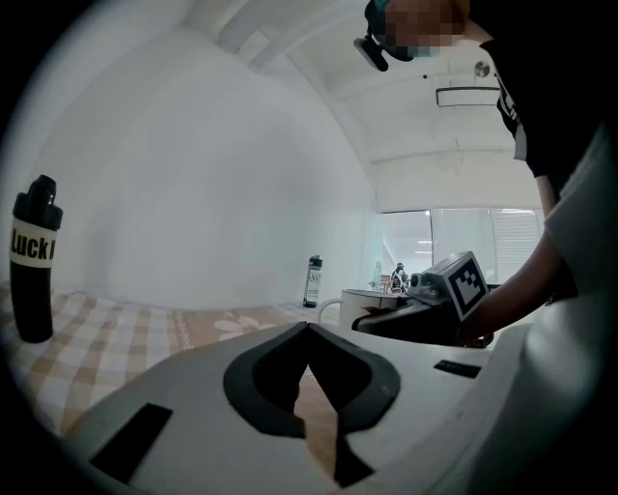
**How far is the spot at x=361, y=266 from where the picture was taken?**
Roughly 1.631 metres.

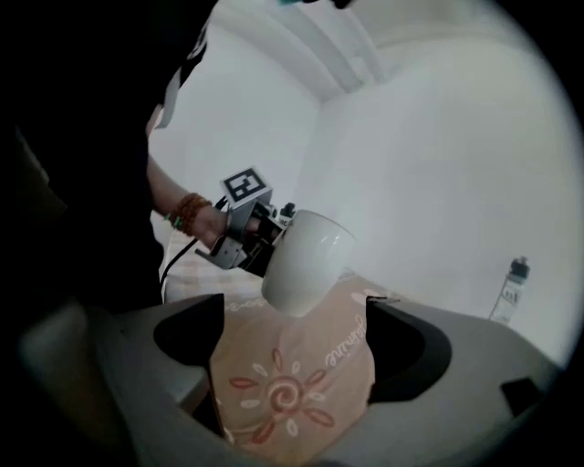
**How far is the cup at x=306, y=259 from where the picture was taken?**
Roughly 0.114 metres.

